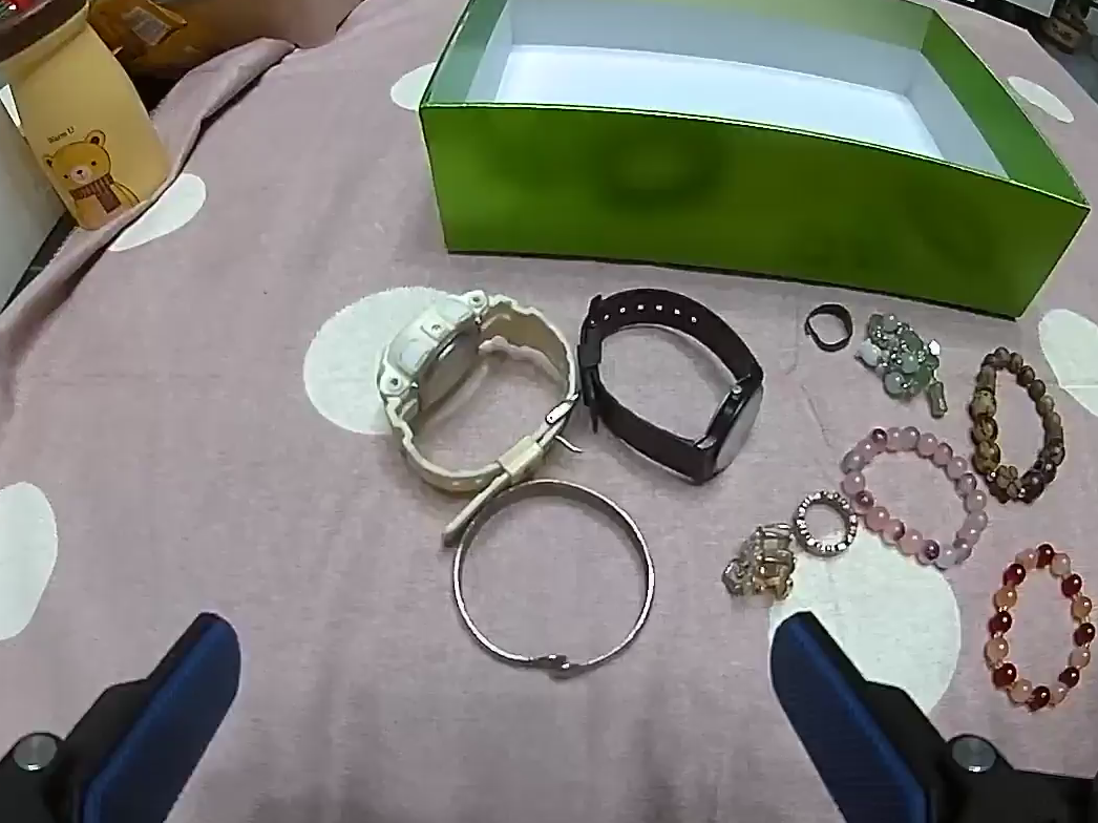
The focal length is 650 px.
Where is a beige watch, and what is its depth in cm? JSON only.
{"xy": [429, 356], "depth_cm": 19.2}
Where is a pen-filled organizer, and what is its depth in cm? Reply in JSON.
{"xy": [162, 35], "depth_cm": 33.0}
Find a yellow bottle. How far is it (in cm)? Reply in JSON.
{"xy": [85, 124], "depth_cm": 25.7}
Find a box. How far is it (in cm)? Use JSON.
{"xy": [756, 167], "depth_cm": 20.1}
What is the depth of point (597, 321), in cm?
22.1
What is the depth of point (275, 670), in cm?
18.0
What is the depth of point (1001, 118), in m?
0.221
